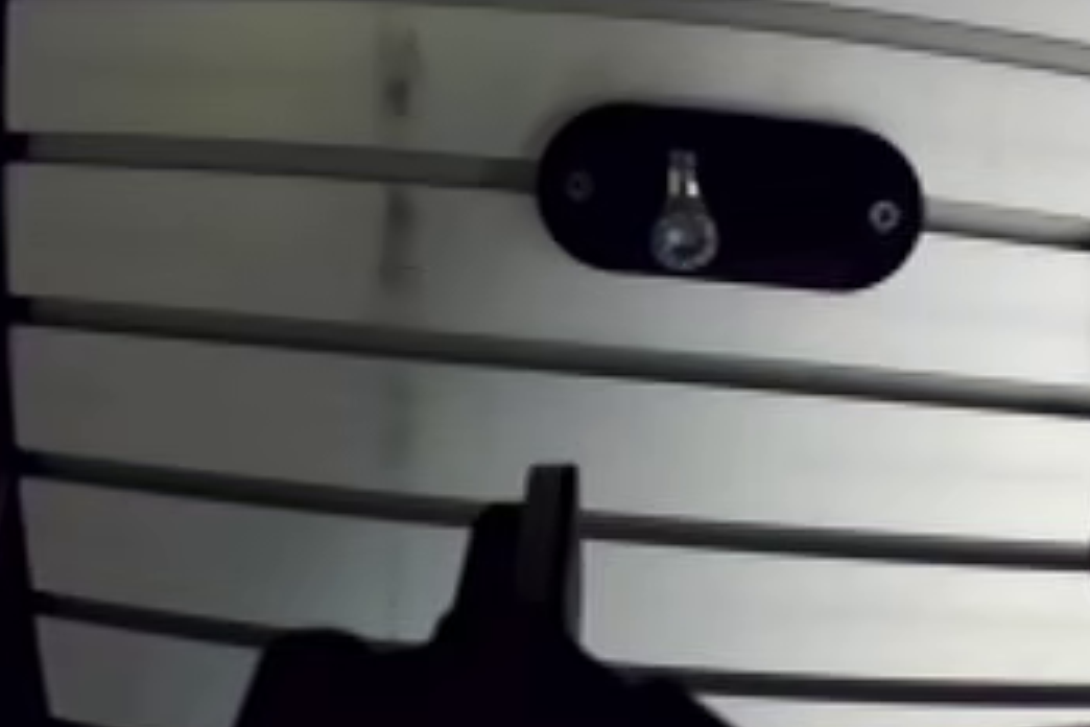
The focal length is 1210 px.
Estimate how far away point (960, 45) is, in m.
0.323
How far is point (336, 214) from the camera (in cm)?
32.8
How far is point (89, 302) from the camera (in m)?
0.340
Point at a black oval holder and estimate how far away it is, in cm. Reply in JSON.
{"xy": [806, 183], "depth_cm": 31.5}
